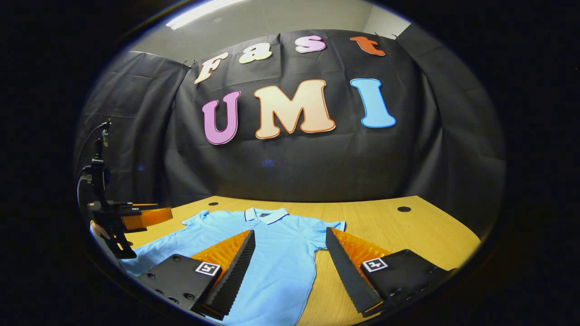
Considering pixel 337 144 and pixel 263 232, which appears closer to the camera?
pixel 263 232

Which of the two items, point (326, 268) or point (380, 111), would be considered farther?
point (380, 111)

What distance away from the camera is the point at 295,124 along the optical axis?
2.024ft

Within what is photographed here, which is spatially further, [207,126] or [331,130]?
[207,126]

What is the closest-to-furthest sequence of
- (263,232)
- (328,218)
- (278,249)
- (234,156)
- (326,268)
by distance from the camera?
(326,268) < (278,249) < (263,232) < (328,218) < (234,156)

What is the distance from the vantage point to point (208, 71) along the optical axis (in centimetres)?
70.6

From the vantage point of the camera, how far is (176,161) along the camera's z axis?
76.8cm

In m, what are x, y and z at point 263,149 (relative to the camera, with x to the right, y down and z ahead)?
(-0.124, -0.093, 0.658)

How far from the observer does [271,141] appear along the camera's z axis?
0.646 meters

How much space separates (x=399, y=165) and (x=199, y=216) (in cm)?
88.1

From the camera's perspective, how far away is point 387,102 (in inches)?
20.05

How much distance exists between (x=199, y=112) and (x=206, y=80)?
0.287m

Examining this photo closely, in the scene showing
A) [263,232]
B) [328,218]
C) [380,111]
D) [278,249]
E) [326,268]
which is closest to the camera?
[326,268]

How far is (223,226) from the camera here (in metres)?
0.401

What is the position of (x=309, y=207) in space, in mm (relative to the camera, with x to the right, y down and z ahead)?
(79, 186, 569)

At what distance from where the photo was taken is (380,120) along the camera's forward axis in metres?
0.527

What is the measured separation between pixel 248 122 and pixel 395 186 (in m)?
0.784

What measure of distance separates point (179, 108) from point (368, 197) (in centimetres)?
135.6

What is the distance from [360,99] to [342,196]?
0.514 metres

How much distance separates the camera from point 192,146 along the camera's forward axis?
73.8cm

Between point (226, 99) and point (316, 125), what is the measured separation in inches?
20.17

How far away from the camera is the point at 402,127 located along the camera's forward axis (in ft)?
1.651

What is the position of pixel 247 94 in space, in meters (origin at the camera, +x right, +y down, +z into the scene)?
(-0.226, -0.434, 0.658)
